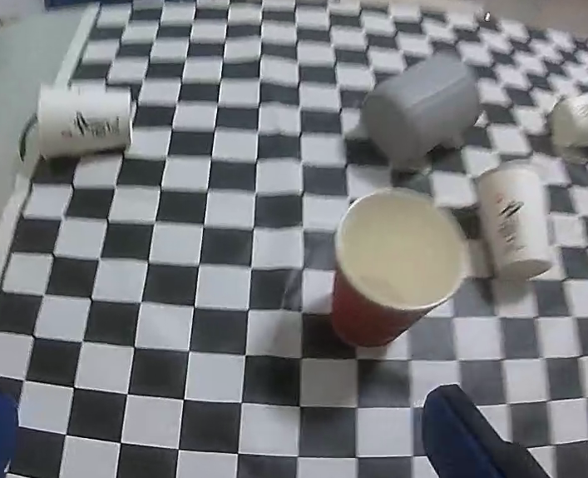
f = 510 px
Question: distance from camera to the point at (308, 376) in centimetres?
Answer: about 39.2 cm

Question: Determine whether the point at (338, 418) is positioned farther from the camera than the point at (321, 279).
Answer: no

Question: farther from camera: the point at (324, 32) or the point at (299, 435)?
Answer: the point at (324, 32)

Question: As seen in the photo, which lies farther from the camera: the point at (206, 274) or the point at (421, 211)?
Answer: the point at (206, 274)

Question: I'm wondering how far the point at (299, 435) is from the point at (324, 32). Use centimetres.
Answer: about 48.7 cm

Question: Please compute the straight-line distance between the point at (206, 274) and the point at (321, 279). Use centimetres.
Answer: about 9.8 cm

